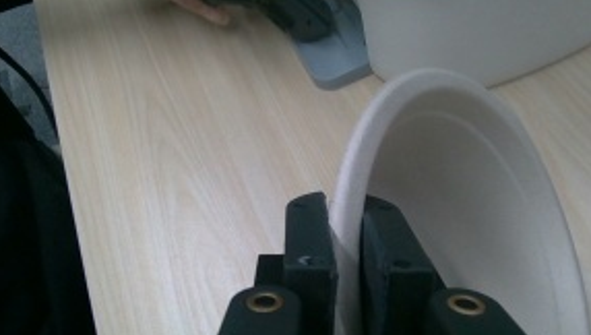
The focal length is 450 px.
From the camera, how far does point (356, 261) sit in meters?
0.09

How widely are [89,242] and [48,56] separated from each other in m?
0.18

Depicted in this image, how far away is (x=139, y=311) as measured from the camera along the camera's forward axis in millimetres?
234

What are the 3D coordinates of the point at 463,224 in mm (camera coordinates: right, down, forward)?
(62, 21, 164)

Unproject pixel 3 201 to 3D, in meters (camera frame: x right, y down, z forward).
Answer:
(-0.226, 0.027, 0.343)

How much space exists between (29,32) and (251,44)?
4.871 feet

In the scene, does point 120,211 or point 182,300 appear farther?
point 120,211

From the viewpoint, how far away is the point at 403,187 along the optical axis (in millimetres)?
154

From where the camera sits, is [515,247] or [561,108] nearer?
[515,247]

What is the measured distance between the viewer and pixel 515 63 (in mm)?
242

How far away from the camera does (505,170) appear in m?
0.16

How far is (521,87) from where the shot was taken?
255 mm

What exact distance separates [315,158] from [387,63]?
66 millimetres

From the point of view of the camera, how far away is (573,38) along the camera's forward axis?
24.1cm

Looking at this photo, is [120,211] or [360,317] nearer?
[360,317]

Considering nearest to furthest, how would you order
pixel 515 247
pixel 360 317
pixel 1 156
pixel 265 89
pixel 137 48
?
pixel 360 317 → pixel 515 247 → pixel 265 89 → pixel 137 48 → pixel 1 156

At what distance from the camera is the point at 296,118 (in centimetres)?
27.7

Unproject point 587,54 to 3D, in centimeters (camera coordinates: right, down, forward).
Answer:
(16.5, -6.3, 25.7)

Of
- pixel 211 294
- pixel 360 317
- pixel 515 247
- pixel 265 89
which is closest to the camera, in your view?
pixel 360 317

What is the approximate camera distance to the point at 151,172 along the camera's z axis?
0.915 feet

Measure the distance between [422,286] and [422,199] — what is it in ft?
0.31

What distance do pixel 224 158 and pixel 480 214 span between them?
0.519 feet

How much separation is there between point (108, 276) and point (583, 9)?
284 mm
